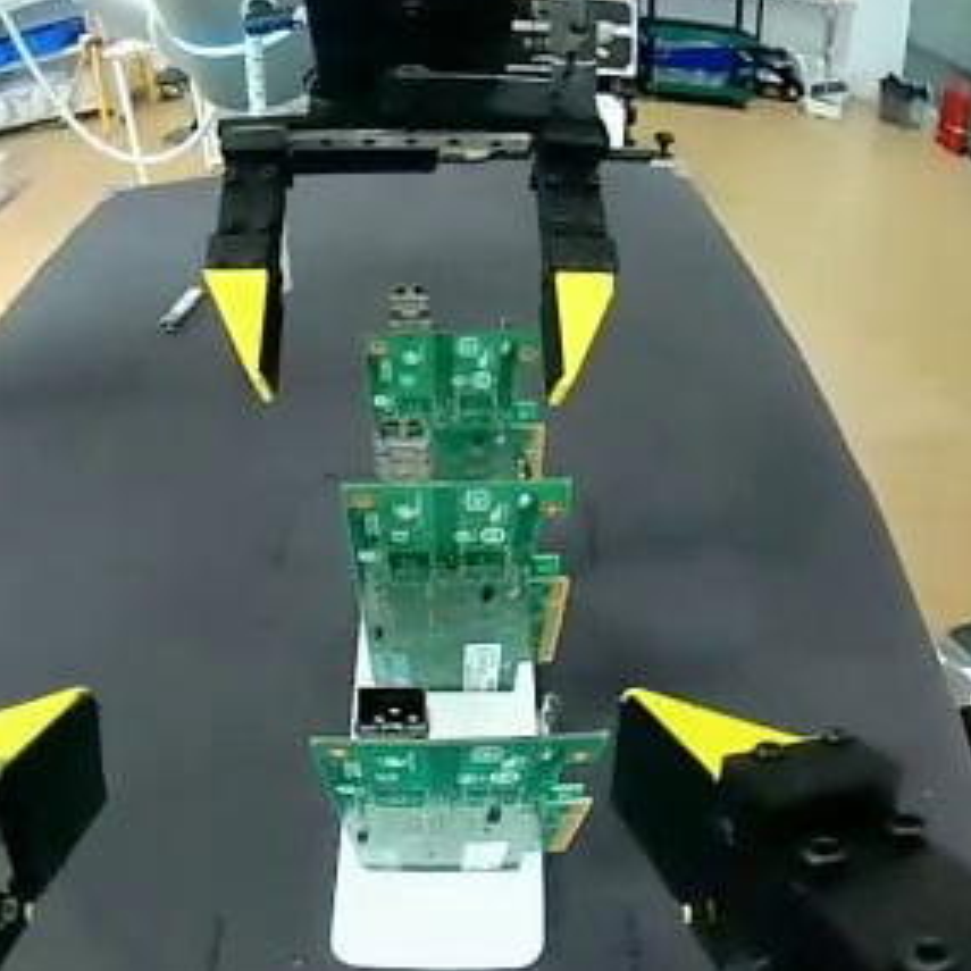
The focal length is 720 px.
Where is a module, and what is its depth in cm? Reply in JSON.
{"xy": [465, 601], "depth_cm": 23.2}
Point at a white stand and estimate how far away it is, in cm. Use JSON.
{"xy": [396, 918], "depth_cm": 22.6}
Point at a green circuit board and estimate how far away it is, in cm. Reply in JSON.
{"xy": [424, 805], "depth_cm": 16.8}
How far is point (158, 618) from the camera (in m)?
0.35
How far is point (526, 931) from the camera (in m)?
0.22
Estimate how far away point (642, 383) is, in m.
0.45
